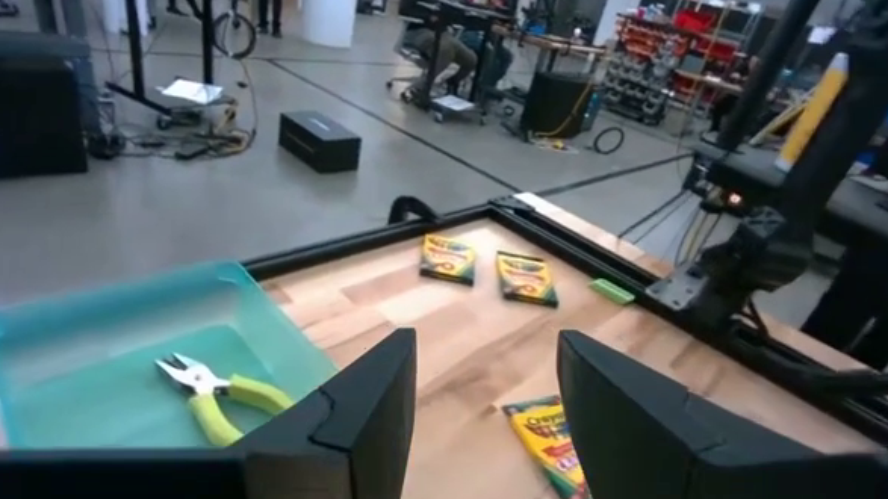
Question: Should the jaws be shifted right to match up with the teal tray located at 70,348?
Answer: nope

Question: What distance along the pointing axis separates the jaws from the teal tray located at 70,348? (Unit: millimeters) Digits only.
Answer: 248

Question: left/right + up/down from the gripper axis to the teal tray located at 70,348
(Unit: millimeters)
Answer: 314 to the left / 144 down

